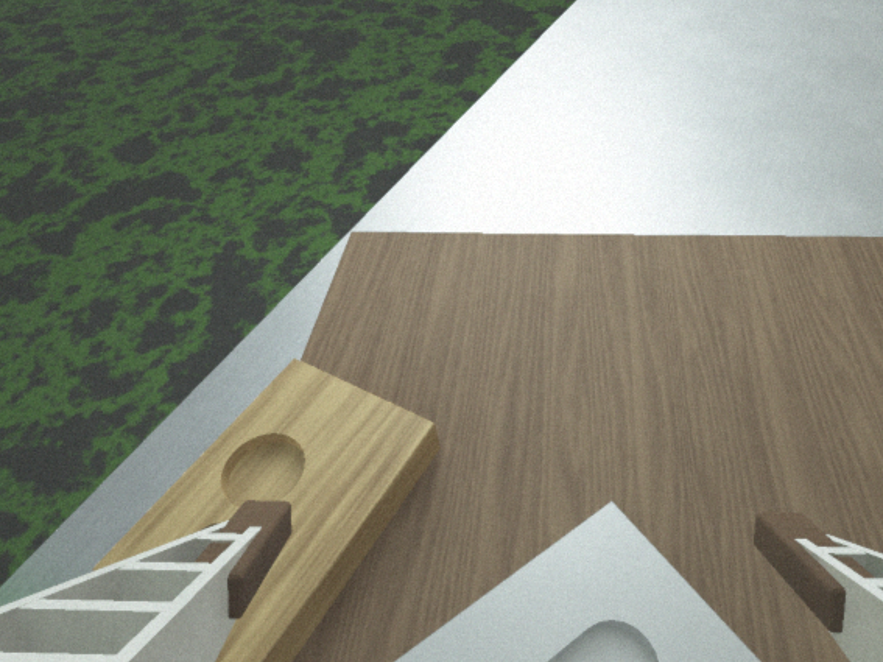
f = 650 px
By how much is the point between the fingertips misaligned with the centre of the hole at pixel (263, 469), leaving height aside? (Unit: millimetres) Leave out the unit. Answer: 156
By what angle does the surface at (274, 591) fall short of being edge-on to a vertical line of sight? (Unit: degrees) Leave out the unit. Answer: 90
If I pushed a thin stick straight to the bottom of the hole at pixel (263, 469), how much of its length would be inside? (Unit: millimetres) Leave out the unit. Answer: 8
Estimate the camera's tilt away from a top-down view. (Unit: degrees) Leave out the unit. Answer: 43
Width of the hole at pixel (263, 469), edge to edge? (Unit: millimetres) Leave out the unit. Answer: 39
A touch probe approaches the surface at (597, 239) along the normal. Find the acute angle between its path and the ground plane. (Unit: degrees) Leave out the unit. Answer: 88
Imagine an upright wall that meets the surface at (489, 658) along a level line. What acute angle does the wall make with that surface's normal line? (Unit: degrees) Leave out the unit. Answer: 0
